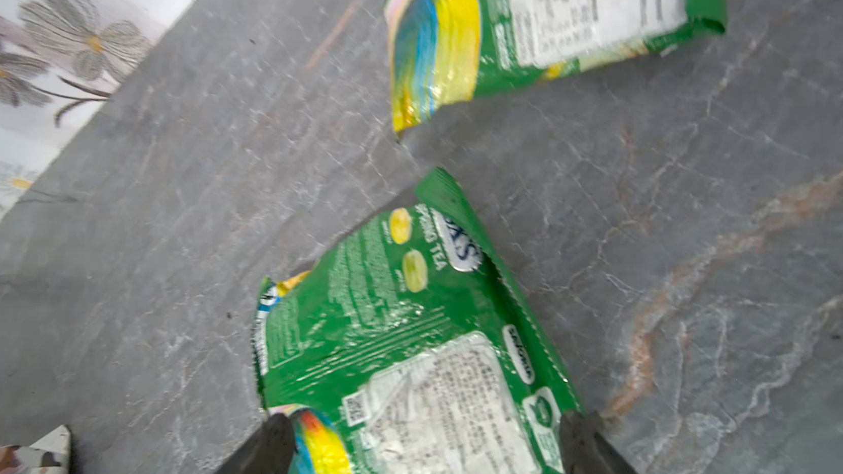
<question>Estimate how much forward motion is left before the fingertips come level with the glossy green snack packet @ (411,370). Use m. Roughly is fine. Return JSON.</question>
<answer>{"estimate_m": 0.05}</answer>
